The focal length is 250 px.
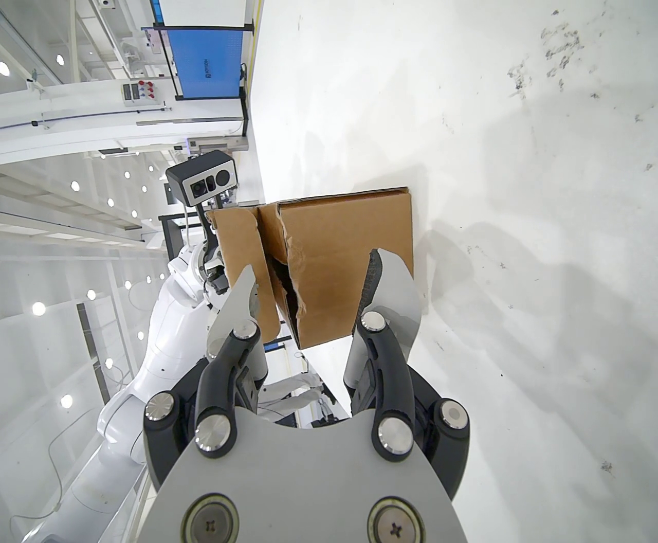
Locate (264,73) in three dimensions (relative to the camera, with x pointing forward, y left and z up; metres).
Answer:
(0.398, 0.071, 0.331)

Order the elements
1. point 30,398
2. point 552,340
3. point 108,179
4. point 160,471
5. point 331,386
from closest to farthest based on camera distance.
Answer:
point 160,471, point 552,340, point 331,386, point 30,398, point 108,179

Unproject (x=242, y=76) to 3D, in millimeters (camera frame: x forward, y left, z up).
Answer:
(3257, 879, 2659)

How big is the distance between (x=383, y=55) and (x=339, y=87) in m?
0.063

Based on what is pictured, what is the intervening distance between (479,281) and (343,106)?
0.171 m

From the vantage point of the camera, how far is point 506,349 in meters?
0.104

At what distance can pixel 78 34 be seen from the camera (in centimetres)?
340.6

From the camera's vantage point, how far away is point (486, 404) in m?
0.119

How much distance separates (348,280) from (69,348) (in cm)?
525.0

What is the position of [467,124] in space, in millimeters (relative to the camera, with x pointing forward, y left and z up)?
(100, -70, 64)

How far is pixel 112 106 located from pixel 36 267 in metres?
2.541

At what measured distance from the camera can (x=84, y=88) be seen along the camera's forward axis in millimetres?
3121

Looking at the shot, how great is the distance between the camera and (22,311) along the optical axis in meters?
3.185

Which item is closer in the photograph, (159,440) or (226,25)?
(159,440)

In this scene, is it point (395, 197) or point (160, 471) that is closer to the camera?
point (160, 471)

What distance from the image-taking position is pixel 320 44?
207 mm

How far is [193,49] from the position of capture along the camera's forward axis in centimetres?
279.7

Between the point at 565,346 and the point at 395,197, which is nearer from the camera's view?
the point at 565,346

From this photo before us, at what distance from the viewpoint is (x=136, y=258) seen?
17.556ft

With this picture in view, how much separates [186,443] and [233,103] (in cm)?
453.1

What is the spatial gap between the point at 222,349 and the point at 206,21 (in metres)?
3.832

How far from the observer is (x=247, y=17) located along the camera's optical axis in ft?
8.461

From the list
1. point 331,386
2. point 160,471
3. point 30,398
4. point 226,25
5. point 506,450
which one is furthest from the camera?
point 30,398
